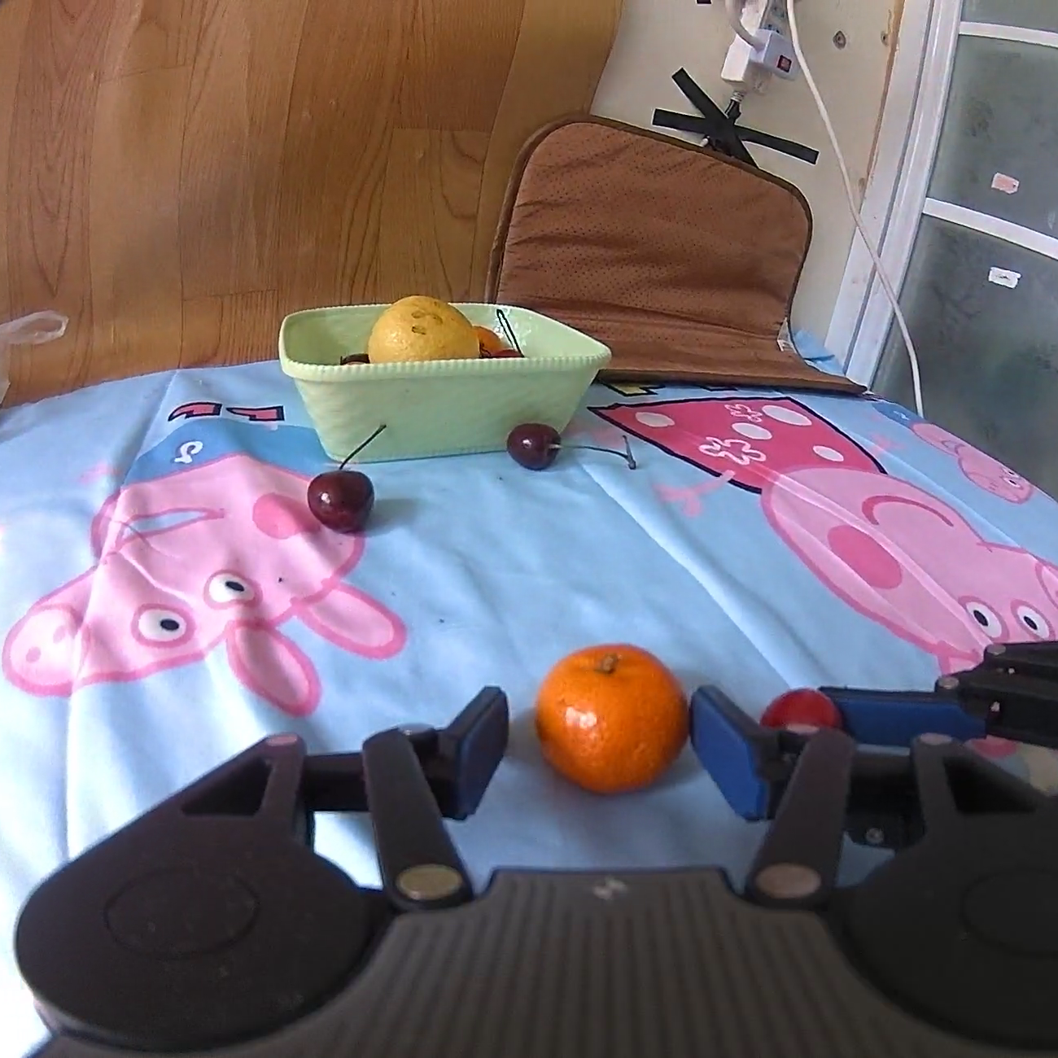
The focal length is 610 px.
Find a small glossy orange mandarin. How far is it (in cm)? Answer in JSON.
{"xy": [610, 717], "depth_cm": 13.9}
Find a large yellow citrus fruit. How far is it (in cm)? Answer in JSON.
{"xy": [425, 330], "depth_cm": 31.1}
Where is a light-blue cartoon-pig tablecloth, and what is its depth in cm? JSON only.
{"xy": [513, 570], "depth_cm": 22.9}
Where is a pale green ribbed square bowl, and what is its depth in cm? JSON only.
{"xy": [439, 400], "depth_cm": 27.0}
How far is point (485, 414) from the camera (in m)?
0.289
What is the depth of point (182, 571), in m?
0.190
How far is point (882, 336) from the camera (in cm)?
69.5
